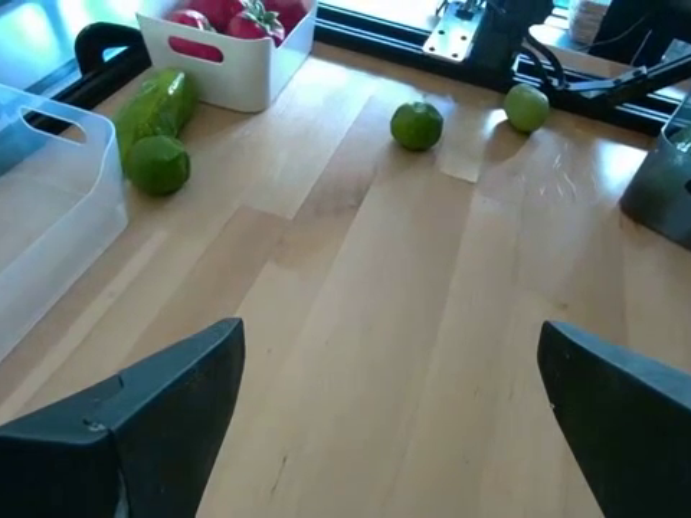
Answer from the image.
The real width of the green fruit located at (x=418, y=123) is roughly 0.051 metres.
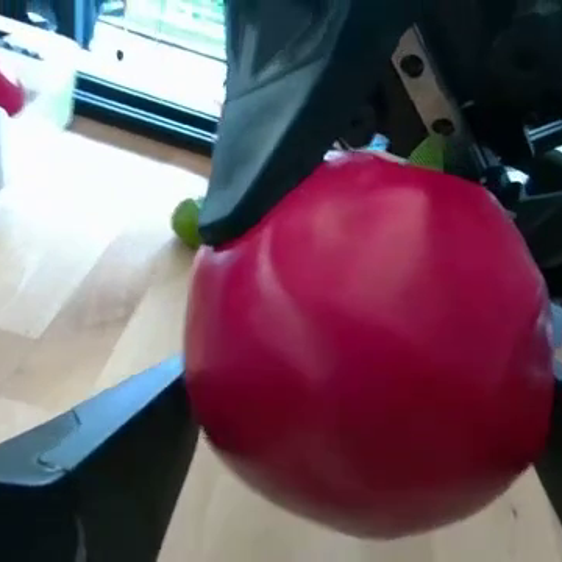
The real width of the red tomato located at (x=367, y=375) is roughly 0.064 metres.
